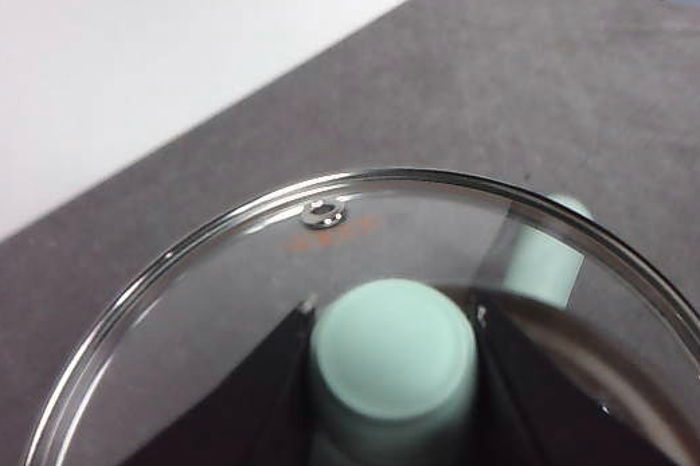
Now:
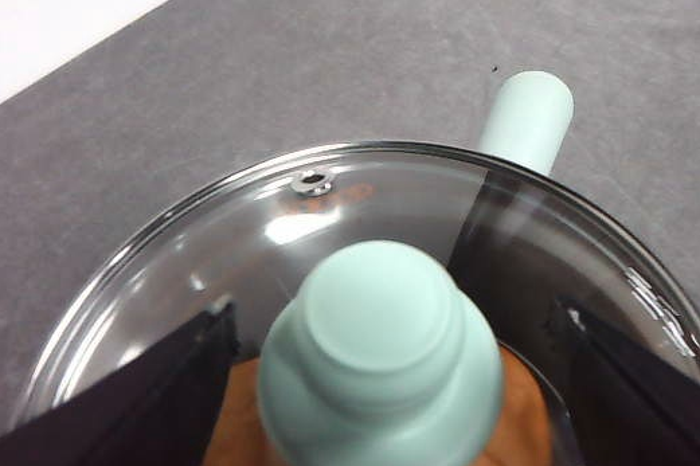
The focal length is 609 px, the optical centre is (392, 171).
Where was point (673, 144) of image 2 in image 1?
[692, 255]
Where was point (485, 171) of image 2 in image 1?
moved
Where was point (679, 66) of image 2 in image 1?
[697, 182]
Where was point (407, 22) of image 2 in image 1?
[447, 130]
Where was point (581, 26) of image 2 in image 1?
[606, 140]
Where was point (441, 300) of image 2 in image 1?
moved
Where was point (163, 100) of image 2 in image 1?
[227, 193]
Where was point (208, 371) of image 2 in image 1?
on the gripper
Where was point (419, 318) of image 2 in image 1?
moved
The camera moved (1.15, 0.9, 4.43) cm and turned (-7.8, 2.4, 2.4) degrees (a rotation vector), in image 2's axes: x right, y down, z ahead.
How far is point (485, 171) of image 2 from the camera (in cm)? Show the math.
In image 1: it moved, so can't triangulate
Estimated depth: about 19.0 cm
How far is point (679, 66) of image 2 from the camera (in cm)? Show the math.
In image 1: (697, 182)
Lens distortion: small
With the camera's turn undone = (697, 182) rotated by (7.8, -2.4, -2.4) degrees = (667, 87)
Parallax in y = 87 - 66 = 21 px
Pixels from centre = 87 - 171 = -84 px
Depth = (focal length * move down - pixels from centre * move ahead) / parallax = (609 * 0.9 - (-84) * 4.43) / 21 = (548.1 - (-372.12)) / 21 = 920.22 / 21 = 43.8 cm
